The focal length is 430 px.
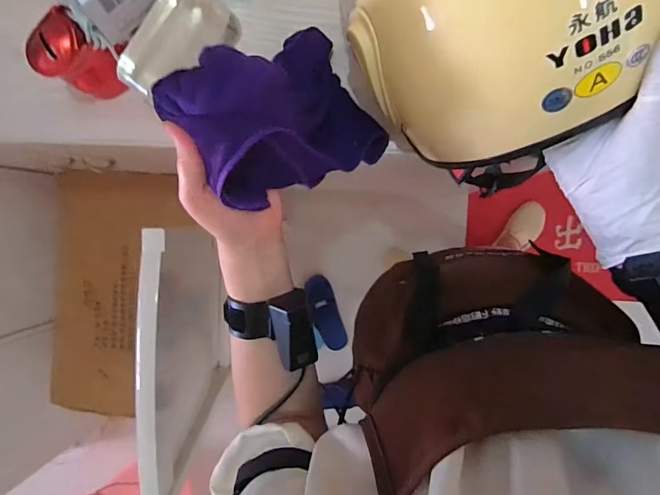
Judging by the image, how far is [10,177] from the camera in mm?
1043

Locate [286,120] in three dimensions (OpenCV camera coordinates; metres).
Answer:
(-0.033, -0.096, 0.324)

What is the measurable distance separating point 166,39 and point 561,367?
1.495 ft

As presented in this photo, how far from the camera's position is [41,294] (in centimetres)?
122.5

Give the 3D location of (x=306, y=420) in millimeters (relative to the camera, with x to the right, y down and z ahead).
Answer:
(-22, 163, 404)

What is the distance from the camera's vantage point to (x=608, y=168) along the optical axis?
1.021 ft

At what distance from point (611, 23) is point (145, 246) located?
483 mm

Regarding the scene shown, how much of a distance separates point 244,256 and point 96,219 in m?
0.802

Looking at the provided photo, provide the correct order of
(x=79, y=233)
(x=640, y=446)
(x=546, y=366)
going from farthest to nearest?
(x=79, y=233)
(x=546, y=366)
(x=640, y=446)

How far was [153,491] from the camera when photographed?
0.520 metres

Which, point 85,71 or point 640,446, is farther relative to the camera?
point 85,71

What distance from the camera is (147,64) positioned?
1.448 feet

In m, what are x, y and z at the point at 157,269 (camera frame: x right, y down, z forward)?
(-0.205, 0.026, 0.509)

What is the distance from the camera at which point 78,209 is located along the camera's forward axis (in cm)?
98.7

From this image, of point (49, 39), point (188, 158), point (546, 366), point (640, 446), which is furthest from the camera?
point (49, 39)

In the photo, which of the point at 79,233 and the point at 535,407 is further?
the point at 79,233

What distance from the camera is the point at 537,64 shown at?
0.891 ft

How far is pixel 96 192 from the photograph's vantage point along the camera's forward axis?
0.982 metres

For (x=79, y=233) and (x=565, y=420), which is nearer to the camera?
(x=565, y=420)

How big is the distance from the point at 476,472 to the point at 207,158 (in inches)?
10.36

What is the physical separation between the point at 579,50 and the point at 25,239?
1304mm

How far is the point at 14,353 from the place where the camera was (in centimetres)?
106.8

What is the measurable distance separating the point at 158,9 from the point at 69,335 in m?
0.898
